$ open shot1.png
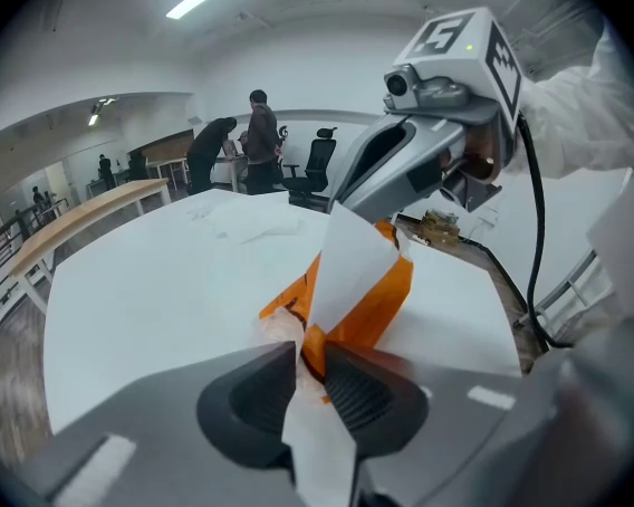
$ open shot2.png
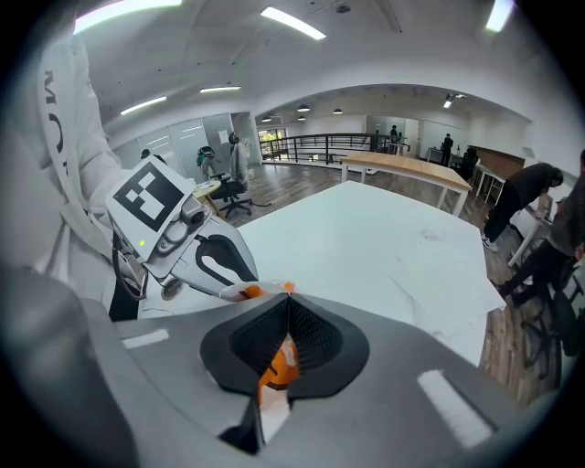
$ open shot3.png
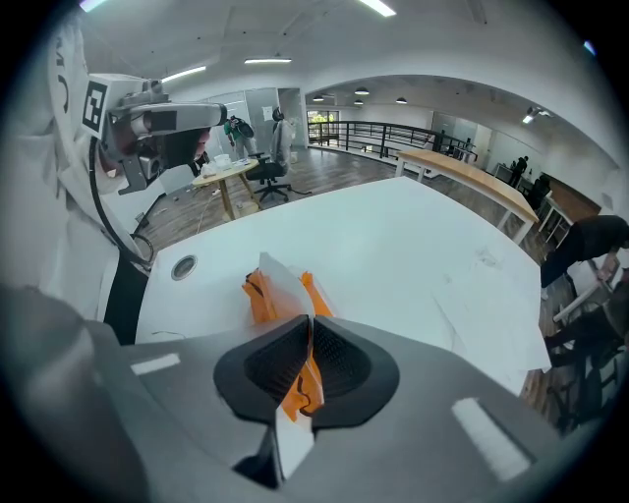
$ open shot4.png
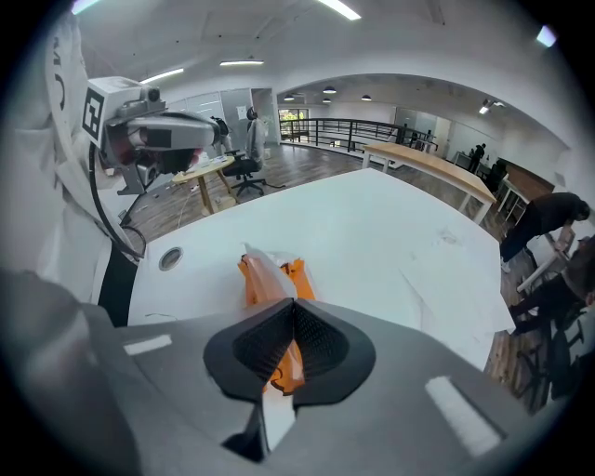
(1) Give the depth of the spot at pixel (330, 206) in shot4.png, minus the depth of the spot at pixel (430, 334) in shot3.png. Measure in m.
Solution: 0.21
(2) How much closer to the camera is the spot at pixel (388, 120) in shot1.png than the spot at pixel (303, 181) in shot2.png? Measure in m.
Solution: 2.84
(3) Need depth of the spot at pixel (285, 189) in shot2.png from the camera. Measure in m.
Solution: 2.69
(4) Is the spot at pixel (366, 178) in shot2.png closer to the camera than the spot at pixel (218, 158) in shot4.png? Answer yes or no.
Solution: No.
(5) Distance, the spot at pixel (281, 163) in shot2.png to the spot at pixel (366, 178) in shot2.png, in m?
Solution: 3.19
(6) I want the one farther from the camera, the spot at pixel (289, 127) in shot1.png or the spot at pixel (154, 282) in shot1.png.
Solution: spot at pixel (289, 127) in shot1.png
